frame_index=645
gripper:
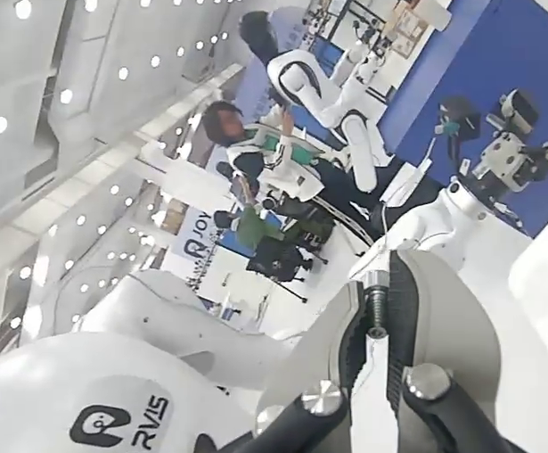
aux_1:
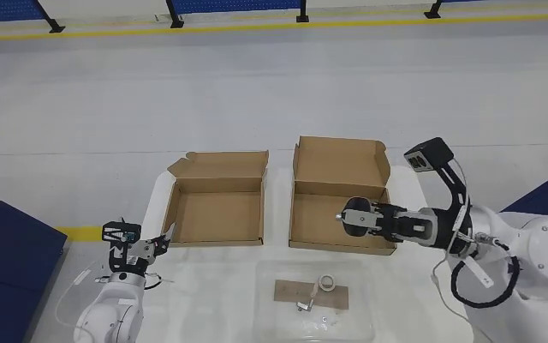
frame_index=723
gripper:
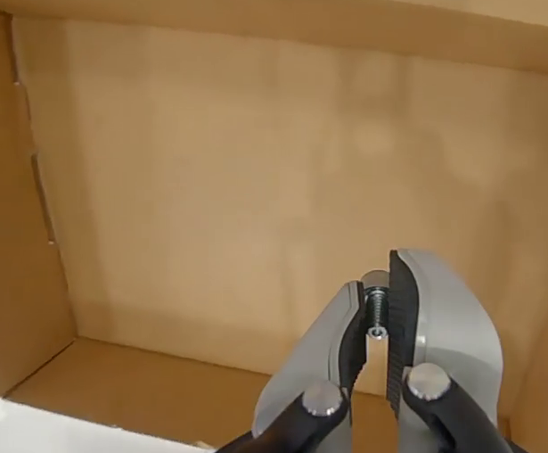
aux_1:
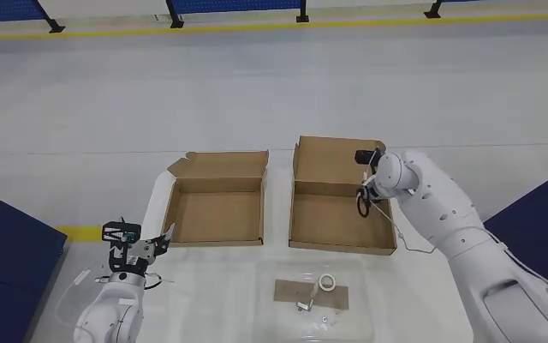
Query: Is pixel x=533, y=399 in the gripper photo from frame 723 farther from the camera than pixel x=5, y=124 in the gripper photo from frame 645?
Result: no
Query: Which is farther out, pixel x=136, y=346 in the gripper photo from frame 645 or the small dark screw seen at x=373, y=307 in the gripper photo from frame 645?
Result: pixel x=136, y=346 in the gripper photo from frame 645
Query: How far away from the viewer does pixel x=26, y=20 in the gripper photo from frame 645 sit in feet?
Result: 13.5 ft
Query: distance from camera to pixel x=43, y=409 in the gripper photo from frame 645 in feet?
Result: 0.9 ft
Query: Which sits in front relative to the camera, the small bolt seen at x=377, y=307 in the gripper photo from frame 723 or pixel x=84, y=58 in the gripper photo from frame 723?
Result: the small bolt seen at x=377, y=307 in the gripper photo from frame 723
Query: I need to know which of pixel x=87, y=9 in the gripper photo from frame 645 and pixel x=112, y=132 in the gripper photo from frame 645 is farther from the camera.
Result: pixel x=112, y=132 in the gripper photo from frame 645
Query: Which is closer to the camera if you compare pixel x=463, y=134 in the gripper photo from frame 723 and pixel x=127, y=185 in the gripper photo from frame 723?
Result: pixel x=463, y=134 in the gripper photo from frame 723
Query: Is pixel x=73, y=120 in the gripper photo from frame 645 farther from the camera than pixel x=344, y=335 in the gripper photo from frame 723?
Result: yes
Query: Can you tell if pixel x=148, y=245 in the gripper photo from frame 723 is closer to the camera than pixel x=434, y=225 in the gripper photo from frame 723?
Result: no
